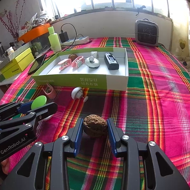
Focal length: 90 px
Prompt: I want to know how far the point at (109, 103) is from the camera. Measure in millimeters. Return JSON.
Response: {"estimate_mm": 152}

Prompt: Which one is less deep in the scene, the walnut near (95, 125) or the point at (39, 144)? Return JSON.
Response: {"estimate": "point at (39, 144)"}

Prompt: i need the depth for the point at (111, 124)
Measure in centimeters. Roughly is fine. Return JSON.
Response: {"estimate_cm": 10}

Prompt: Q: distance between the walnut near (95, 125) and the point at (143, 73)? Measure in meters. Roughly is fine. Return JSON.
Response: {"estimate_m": 0.17}

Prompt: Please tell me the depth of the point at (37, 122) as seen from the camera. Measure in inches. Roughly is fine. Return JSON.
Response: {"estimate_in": 4}

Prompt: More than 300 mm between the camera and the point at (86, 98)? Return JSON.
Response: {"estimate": false}

